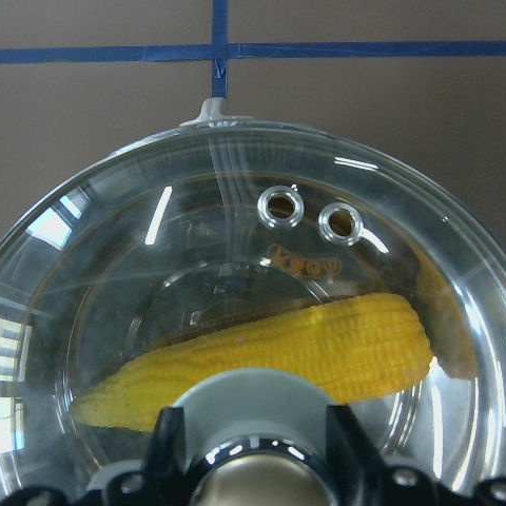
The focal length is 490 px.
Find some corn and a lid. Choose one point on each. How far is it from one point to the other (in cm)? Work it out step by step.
Corn: pixel (361, 347), depth ≈ 22.7 cm
Lid: pixel (222, 216), depth ≈ 24.4 cm
Difference across the image ≈ 8.9 cm
Depth difference = 24.4 - 22.7 = 1.7 cm
Straight-line distance = sqrt(difference across the image^2 + depth difference^2) = sqrt(8.9^2 + 1.7^2) = 9.1 cm
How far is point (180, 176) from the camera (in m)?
0.213
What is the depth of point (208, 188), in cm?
22.4
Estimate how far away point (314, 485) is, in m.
0.125
